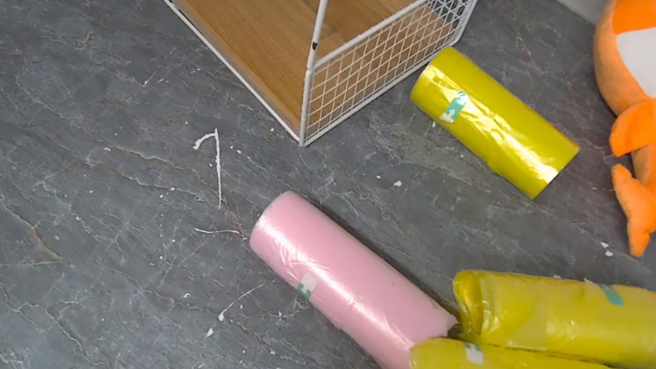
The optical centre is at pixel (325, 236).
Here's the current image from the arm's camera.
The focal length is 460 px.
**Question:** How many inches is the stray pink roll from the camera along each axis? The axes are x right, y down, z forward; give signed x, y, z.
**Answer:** (0.8, 0.9, 11.5)

